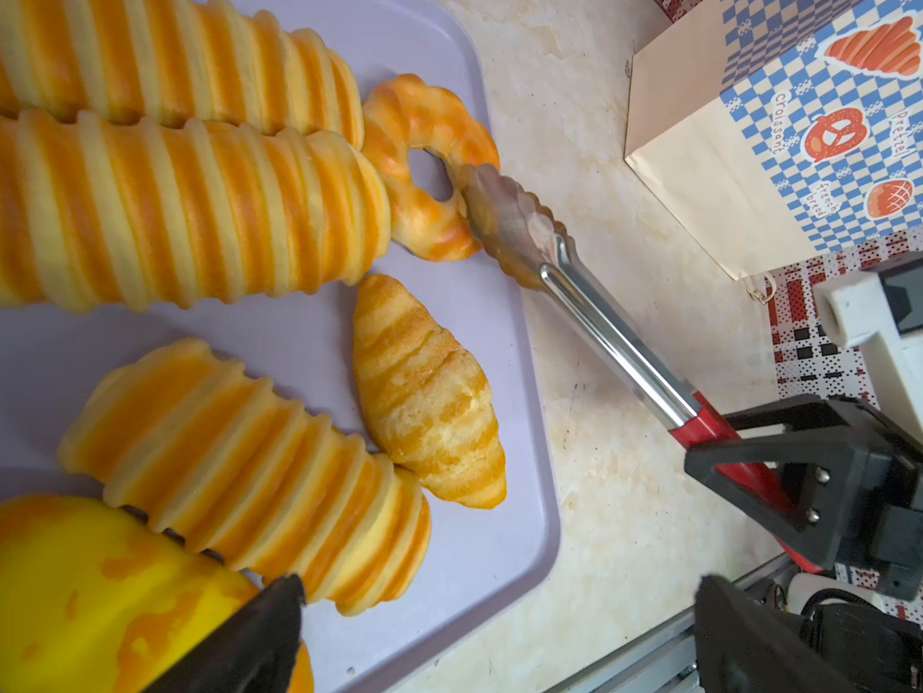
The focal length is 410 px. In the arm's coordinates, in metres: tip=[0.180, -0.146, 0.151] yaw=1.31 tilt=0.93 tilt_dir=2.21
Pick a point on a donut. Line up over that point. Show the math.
Donut: at (418, 116)
Going straight down, the gripper lands at: (335, 540)
Offset right in the image ≈ 0.032 m
Offset up in the image ≈ 0.211 m
Image right, in the arm's axes = (cos(yaw), sin(yaw)) = (cos(1.31), sin(1.31)) = (0.258, 0.966)
Image up, in the arm's axes = (-sin(yaw), cos(yaw)) = (-0.966, 0.258)
Move = offset right × image right + offset up × image up = 0.032 × (0.258, 0.966) + 0.211 × (-0.966, 0.258) = (-0.196, 0.085) m
Target = tip + move = (0.180, -0.146) + (-0.196, 0.085) = (-0.016, -0.061) m
Distance to move = √((-0.196)² + 0.085²) = 0.214 m
Lined up before moving (within 0.02 m)? 0.214 ≥ 0.02, so no
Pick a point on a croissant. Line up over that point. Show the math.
Croissant: at (422, 382)
Going straight down, the gripper lands at: (335, 540)
Offset right in the image ≈ 0.036 m
Offset up in the image ≈ 0.066 m
Image right, in the arm's axes = (cos(yaw), sin(yaw)) = (cos(1.31), sin(1.31)) = (0.258, 0.966)
Image up, in the arm's axes = (-sin(yaw), cos(yaw)) = (-0.966, 0.258)
Move = offset right × image right + offset up × image up = 0.036 × (0.258, 0.966) + 0.066 × (-0.966, 0.258) = (-0.054, 0.052) m
Target = tip + move = (0.180, -0.146) + (-0.054, 0.052) = (0.126, -0.094) m
Distance to move = √((-0.054)² + 0.052²) = 0.075 m
Lined up before moving (within 0.02 m)? 0.075 ≥ 0.02, so no
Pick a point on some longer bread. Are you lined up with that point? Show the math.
Longer bread: at (82, 213)
Going straight down, the gripper lands at: (335, 540)
Offset right in the image ≈ -0.090 m
Offset up in the image ≈ 0.100 m
Image right, in the arm's axes = (cos(yaw), sin(yaw)) = (cos(1.31), sin(1.31)) = (0.258, 0.966)
Image up, in the arm's axes = (-sin(yaw), cos(yaw)) = (-0.966, 0.258)
Move = offset right × image right + offset up × image up = -0.090 × (0.258, 0.966) + 0.100 × (-0.966, 0.258) = (-0.120, -0.061) m
Target = tip + move = (0.180, -0.146) + (-0.120, -0.061) = (0.060, -0.207) m
Distance to move = √((-0.120)² + (-0.061)²) = 0.135 m
Lined up (within 0.02 m)? 0.135 ≥ 0.02, so no
